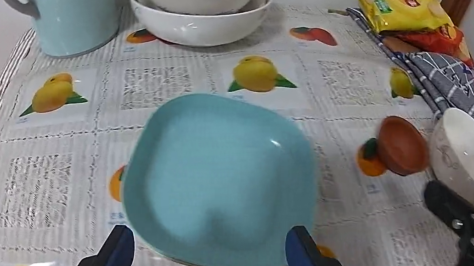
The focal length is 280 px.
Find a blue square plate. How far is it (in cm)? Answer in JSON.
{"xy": [218, 180], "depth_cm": 23.1}
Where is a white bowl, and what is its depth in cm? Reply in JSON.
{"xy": [450, 146], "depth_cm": 21.5}
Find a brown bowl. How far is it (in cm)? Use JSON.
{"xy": [402, 146], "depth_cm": 26.8}
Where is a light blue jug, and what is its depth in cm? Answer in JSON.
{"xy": [70, 6], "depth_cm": 28.6}
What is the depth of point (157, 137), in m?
0.232
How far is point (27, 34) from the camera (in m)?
0.380
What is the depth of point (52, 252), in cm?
19.8
